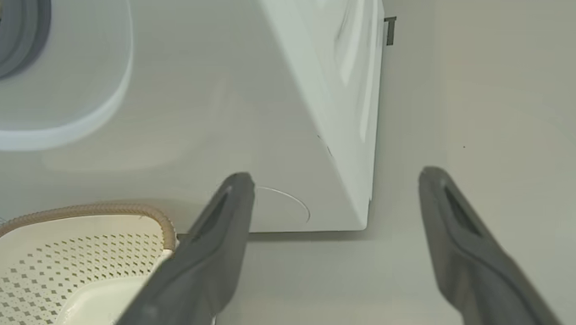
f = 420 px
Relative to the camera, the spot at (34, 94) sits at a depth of 40.2 cm.
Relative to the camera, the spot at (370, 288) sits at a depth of 46.6 cm.
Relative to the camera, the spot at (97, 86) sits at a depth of 37.0 cm.
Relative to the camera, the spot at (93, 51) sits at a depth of 33.5 cm.
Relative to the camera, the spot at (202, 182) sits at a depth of 44.8 cm.
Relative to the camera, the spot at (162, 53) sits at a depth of 30.1 cm.
